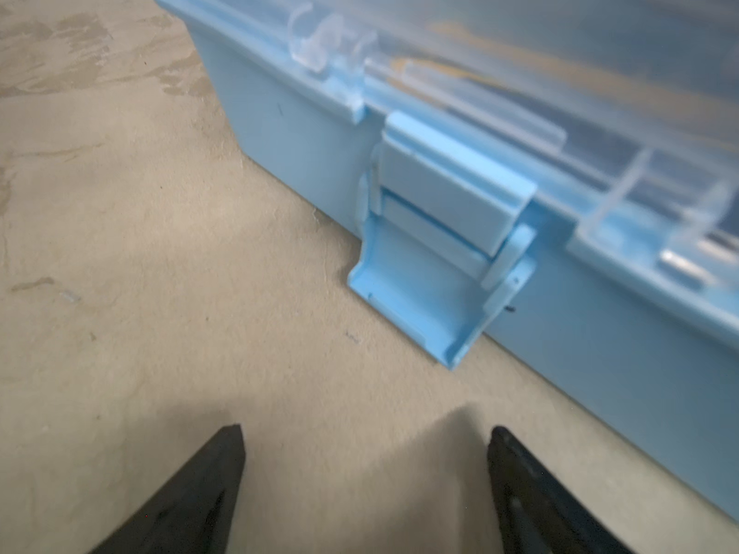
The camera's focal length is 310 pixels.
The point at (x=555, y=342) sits 89 millimetres from the camera.
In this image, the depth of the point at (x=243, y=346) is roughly 116 millimetres.
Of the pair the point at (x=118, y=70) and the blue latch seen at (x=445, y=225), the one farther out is the point at (x=118, y=70).
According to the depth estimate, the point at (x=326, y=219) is 143 millimetres from the camera.
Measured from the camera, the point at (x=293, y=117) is 104 millimetres away.
